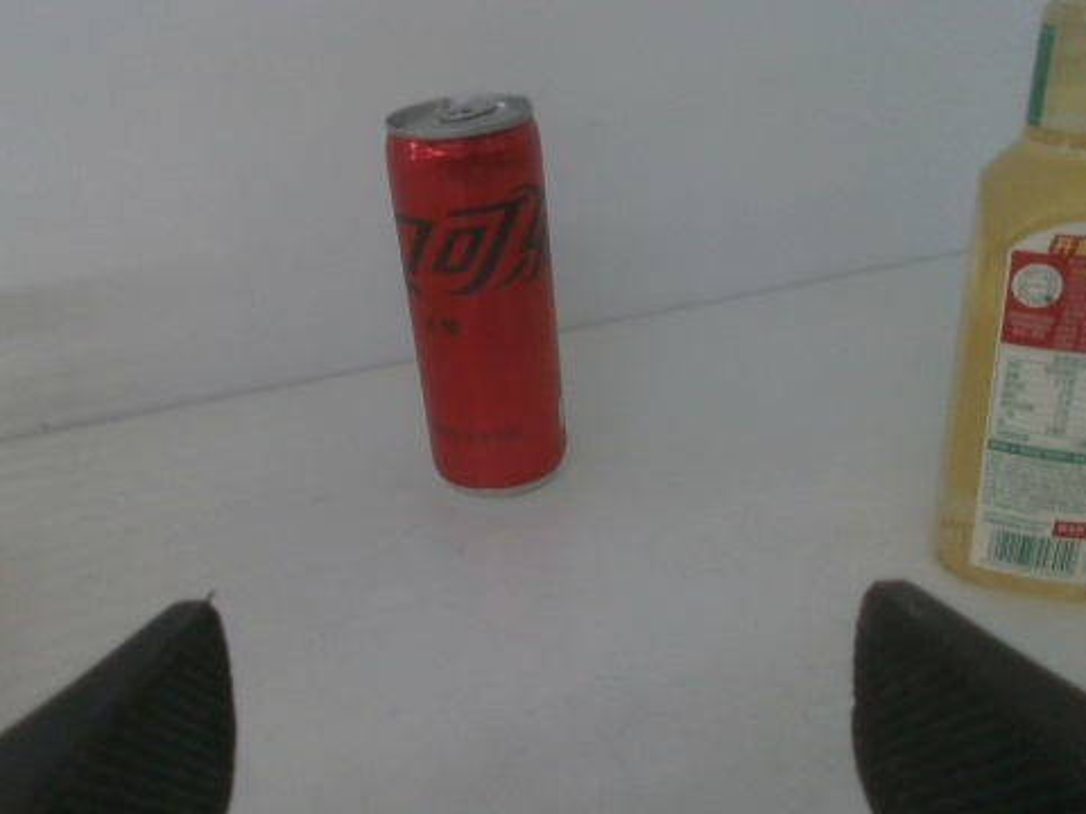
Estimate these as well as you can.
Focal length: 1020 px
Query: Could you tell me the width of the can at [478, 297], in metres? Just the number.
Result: 0.052
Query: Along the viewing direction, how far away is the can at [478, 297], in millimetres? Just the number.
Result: 363
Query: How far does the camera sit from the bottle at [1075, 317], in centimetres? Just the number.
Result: 28.7
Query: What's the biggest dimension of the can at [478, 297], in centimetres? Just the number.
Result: 14.9
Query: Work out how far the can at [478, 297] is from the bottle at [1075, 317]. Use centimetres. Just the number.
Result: 18.6
